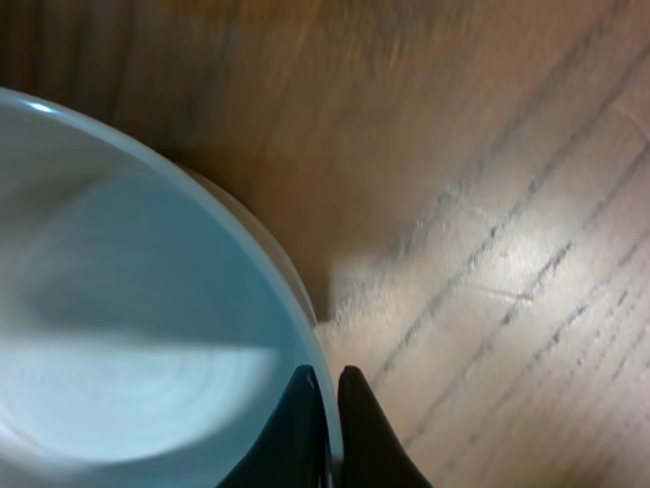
Between pixel (236, 72) and pixel (165, 434), what's closest to the camera?
Pixel (236, 72)
Between pixel (52, 420) and pixel (213, 31), what's closest to the camera?
Pixel (213, 31)
Between pixel (438, 388) and pixel (562, 168), what's closest to the camera?
Pixel (562, 168)
Between the pale blue bowl at (100, 298) and pixel (614, 393), what's closest to the camera?
The pale blue bowl at (100, 298)
